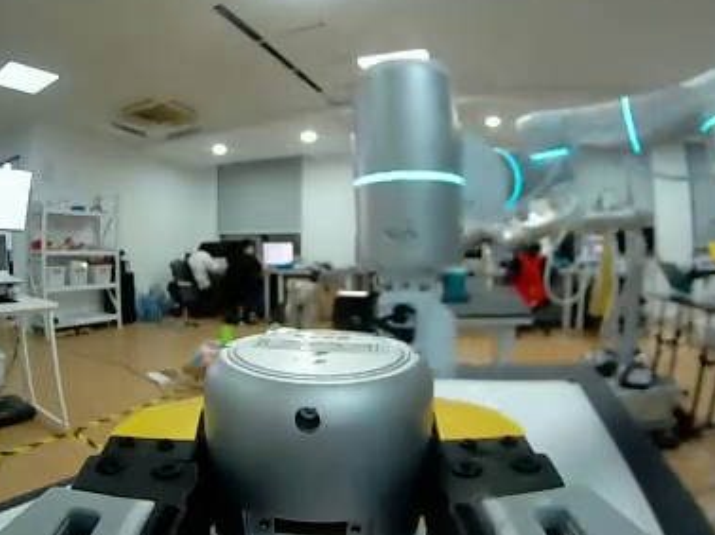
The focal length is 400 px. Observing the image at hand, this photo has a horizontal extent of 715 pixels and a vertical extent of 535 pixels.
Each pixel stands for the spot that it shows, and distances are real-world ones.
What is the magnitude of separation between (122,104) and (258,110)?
60.50 inches

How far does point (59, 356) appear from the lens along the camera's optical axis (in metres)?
2.878

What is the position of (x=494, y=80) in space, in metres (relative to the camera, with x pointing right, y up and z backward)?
(1.351, 1.755, -3.387)

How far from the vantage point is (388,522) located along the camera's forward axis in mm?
75

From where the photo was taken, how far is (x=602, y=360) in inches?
83.22

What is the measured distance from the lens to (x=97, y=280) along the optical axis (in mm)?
4186

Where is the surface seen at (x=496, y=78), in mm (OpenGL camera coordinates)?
(1363, 1763, -3359)

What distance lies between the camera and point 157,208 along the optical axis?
16.771ft

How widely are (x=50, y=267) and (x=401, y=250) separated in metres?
4.714

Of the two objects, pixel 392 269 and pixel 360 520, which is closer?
pixel 360 520

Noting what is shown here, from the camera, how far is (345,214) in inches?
208.16

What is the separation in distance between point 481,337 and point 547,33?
2.877m

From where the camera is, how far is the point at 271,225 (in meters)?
5.493

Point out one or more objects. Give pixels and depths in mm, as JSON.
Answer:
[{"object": "probe", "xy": [320, 501], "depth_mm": 70}]

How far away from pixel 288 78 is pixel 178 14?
4.450ft

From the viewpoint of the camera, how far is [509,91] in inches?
142.03

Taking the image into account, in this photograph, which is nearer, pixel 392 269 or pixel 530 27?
pixel 392 269

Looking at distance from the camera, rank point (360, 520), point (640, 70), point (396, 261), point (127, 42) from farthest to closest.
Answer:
point (640, 70) > point (127, 42) > point (396, 261) > point (360, 520)
